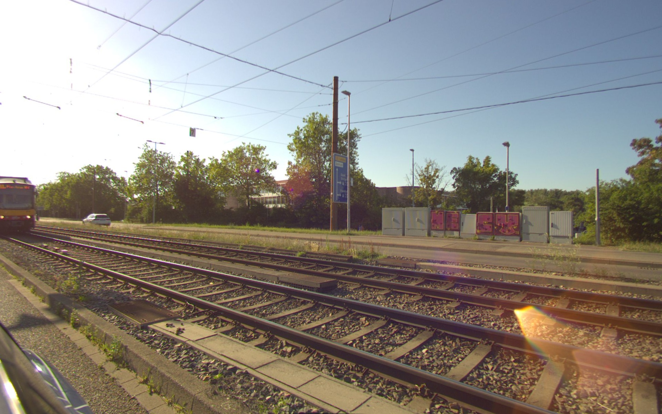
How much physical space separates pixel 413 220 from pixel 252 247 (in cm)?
1028

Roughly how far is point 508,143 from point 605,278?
11.2 meters

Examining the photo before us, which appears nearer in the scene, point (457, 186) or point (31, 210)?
point (31, 210)

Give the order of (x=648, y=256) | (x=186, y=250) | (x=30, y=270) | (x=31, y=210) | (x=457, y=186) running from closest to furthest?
(x=30, y=270), (x=648, y=256), (x=186, y=250), (x=31, y=210), (x=457, y=186)

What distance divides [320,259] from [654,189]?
14.7m

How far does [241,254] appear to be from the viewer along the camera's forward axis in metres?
12.5

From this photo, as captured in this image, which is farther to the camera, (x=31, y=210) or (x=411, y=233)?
(x=31, y=210)

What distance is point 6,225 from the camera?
22.4 metres

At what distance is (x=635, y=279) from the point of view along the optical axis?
700cm

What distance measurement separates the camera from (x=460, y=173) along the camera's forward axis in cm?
3350

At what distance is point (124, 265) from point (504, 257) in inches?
480

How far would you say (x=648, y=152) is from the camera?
28220 mm

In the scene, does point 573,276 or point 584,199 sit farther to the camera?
point 584,199

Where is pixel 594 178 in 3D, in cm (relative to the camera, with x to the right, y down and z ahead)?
(1114, -108, 1424)

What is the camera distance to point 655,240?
48.2 feet

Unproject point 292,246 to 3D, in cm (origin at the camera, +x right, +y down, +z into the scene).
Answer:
(-122, 147, 1264)

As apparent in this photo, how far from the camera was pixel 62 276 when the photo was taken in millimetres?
7764

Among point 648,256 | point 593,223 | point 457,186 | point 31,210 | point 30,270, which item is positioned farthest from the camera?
point 457,186

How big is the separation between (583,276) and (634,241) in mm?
11579

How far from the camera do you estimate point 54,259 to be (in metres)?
11.0

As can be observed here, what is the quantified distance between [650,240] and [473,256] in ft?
27.8

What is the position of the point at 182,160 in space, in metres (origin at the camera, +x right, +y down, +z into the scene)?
(-22.26, -6.77, 53.60)

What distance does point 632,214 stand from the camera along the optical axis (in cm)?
1440
